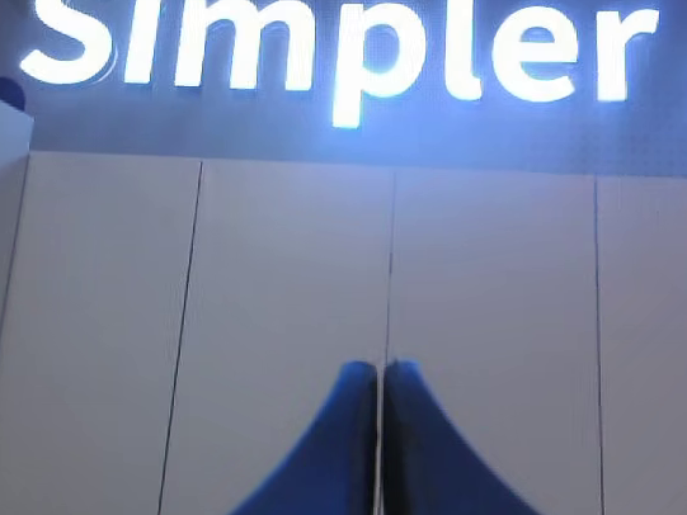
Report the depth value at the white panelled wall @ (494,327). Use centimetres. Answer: 115.3 centimetres
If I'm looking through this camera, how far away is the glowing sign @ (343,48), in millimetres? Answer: 1954 millimetres
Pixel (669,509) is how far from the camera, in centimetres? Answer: 107.5 centimetres
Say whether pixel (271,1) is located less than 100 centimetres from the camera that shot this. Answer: no
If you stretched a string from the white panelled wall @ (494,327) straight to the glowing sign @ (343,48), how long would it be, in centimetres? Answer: 115.8 centimetres
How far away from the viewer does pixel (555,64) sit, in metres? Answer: 1.926 metres
